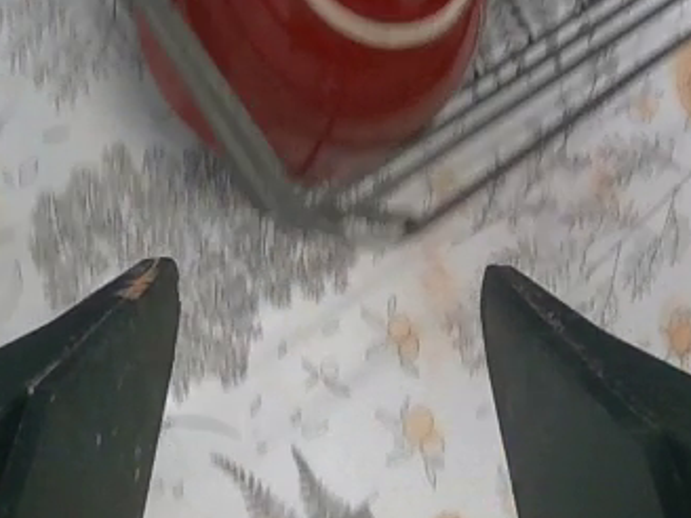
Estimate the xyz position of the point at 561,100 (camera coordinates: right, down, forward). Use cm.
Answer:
(9.2, -6.8, 34.9)

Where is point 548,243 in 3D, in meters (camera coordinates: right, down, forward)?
(0.084, -0.007, 0.342)

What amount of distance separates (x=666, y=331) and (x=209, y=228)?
205mm

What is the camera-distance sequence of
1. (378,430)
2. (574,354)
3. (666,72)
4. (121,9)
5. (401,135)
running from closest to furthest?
(574,354)
(401,135)
(121,9)
(378,430)
(666,72)

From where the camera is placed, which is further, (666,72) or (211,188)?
(666,72)

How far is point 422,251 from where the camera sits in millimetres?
320

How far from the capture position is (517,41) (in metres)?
0.342

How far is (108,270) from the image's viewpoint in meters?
0.276

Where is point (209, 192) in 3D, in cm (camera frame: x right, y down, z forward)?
(-4.8, -2.4, 28.9)

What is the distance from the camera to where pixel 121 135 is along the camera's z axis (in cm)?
27.9

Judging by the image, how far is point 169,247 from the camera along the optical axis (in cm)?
28.4

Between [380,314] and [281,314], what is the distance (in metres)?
0.039

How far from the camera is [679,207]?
369mm

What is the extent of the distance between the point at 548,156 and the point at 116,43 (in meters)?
0.179

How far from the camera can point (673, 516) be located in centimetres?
7.0

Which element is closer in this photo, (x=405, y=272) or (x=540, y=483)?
(x=540, y=483)

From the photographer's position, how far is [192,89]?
0.584ft

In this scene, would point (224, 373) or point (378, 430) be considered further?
point (378, 430)

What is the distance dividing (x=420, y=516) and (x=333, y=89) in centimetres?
16.8

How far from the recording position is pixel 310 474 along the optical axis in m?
0.299

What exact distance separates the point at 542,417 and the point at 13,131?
0.214m

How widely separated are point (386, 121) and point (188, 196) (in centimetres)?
8.2

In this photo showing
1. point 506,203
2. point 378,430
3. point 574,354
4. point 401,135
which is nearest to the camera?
point 574,354
